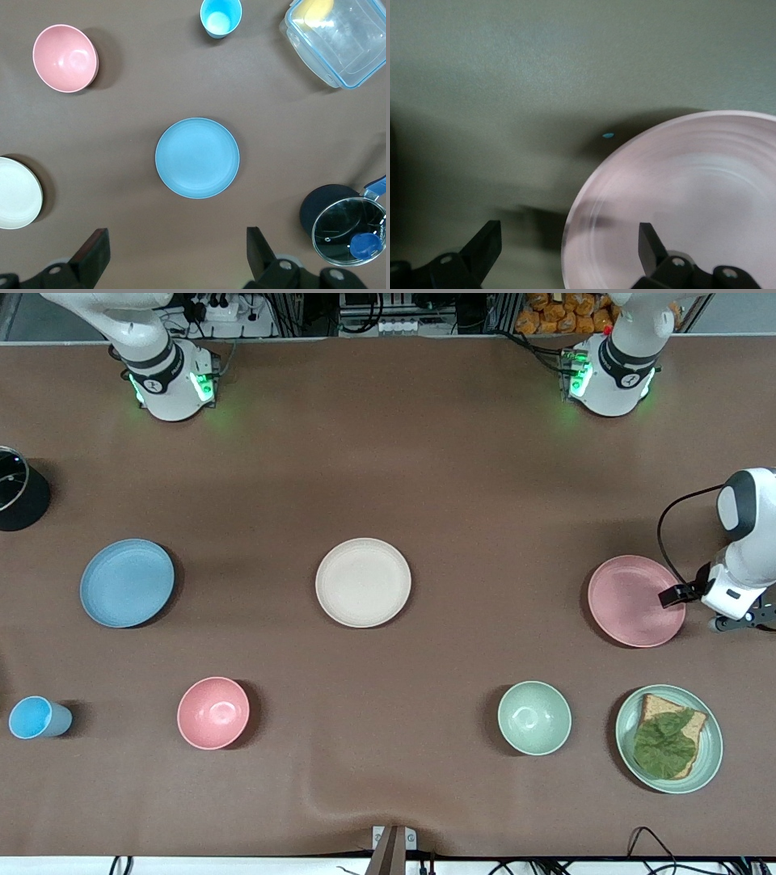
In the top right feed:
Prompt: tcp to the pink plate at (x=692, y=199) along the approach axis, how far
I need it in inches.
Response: 0.3 in

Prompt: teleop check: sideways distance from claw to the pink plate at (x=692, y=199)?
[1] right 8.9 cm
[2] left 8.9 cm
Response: [1]

